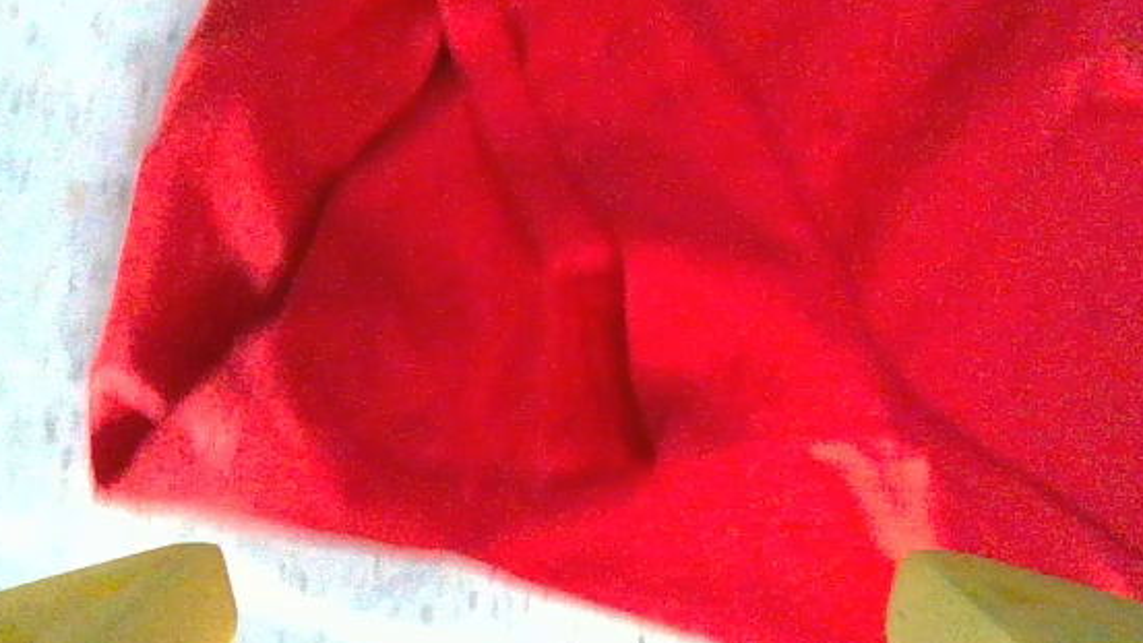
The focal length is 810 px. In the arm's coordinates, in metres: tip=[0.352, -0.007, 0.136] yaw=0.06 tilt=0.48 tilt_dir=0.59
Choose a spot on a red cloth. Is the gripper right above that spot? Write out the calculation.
Red cloth: pixel (668, 209)
Spot straight below the gripper: (370, 336)
Error right in the picture: about 0.079 m
Error up in the picture: about 0.026 m
Picture right, in the arm's axes = (cos(yaw), sin(yaw)) = (cos(0.06), sin(0.06)) = (0.998, 0.060)
Picture up, in the arm's axes = (-sin(yaw), cos(yaw)) = (-0.060, 0.998)
Move = error right * picture right + error up * picture up = 0.079 * (0.998, 0.060) + 0.026 * (-0.060, 0.998) = (0.077, 0.031) m
New position = tip + move = (0.352, -0.007) + (0.077, 0.031) = (0.429, 0.024) m
Length of the move = sqrt(0.077^2 + 0.031^2) = 0.083 m
Lined up (within 0.02 m)? 0.083 >= 0.02, so no
